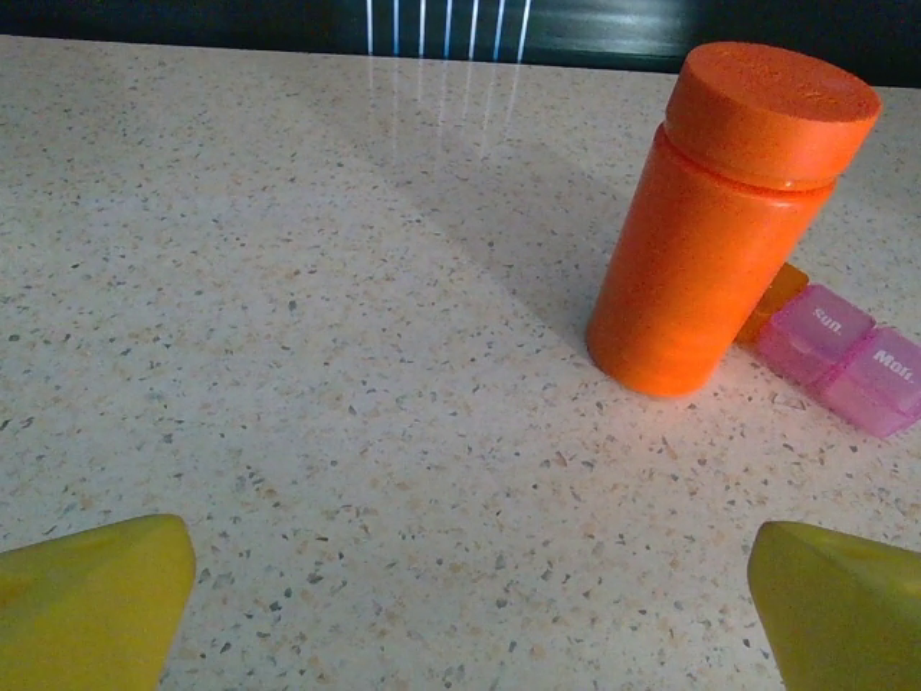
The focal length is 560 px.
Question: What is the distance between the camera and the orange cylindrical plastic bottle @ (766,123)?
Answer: 5.3 inches

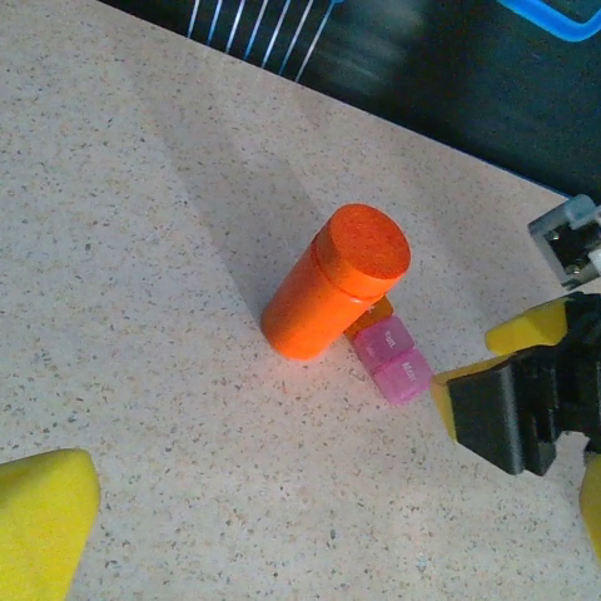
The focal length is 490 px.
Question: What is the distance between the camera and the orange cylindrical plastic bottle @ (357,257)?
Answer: 10.0 inches

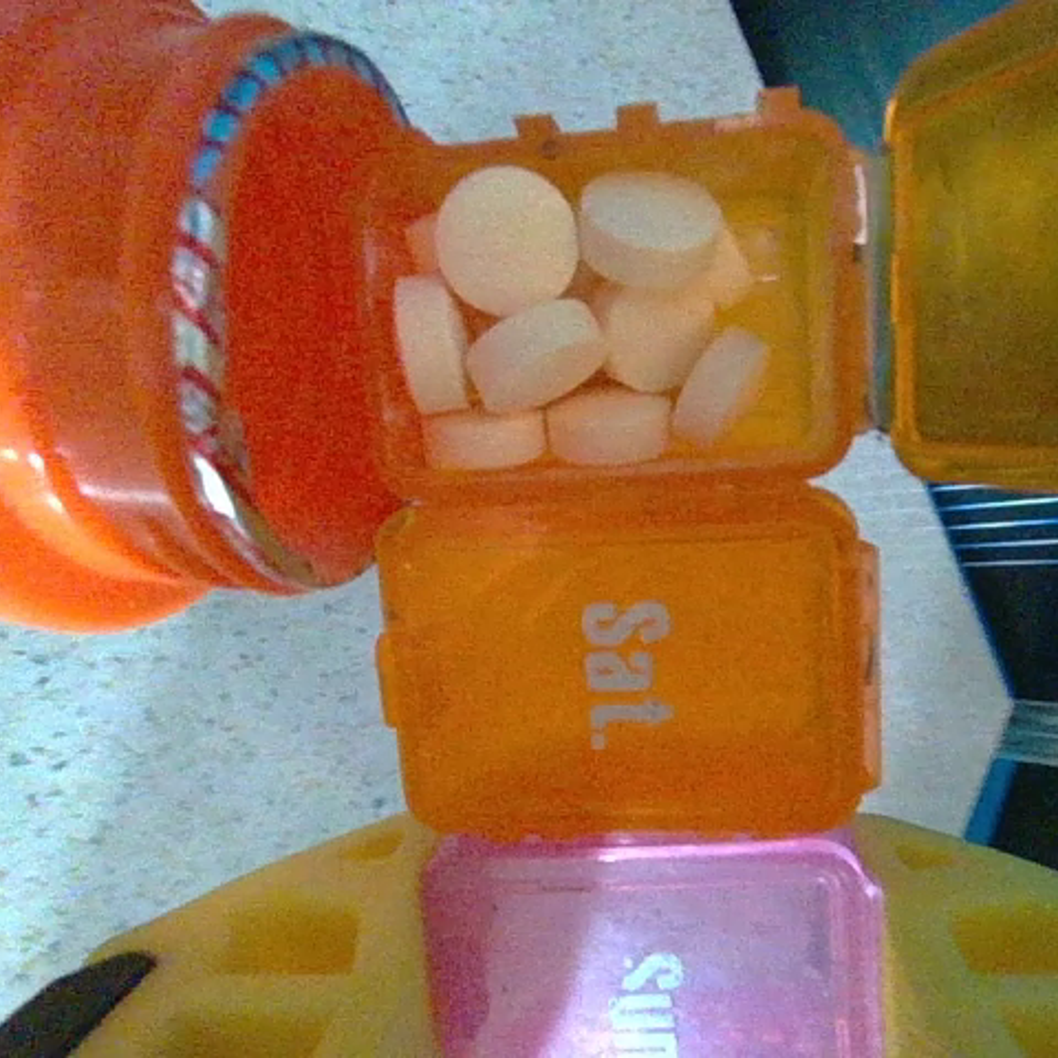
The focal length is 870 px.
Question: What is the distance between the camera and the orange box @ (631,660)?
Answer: 2.7 inches

